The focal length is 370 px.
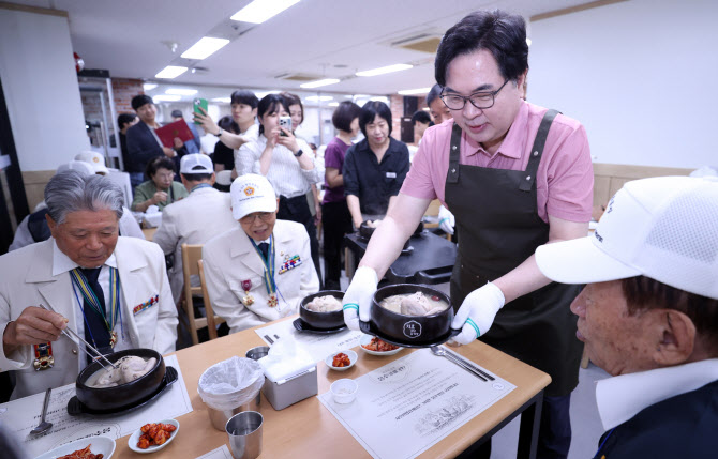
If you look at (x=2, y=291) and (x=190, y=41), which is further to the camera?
(x=190, y=41)

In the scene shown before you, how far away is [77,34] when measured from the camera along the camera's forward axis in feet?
17.1

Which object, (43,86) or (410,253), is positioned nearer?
(410,253)

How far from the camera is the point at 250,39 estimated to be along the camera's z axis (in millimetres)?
5676

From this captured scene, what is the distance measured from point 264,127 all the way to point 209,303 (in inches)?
71.6

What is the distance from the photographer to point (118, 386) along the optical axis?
40.9 inches

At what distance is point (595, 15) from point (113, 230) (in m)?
5.43

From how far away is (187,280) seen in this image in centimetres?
213

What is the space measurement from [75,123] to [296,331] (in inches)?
190

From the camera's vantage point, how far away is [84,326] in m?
1.51

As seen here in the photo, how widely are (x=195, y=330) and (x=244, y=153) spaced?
1.70 m

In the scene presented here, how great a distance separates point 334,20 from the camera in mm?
4883

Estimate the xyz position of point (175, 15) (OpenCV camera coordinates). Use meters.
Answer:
(-2.26, -2.63, 4.50)

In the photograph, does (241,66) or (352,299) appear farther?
(241,66)

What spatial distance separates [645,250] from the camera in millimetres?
655

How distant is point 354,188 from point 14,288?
242 cm

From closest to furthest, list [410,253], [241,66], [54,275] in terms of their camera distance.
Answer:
[54,275] < [410,253] < [241,66]

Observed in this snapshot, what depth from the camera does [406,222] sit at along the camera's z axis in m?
1.64

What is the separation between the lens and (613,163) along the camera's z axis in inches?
180

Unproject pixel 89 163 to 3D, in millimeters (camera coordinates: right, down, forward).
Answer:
(-2422, -597, 3295)

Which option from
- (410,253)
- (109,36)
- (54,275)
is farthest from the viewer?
(109,36)

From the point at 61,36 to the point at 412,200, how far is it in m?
5.13

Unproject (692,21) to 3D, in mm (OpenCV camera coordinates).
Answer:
(3425, -2133, 3762)
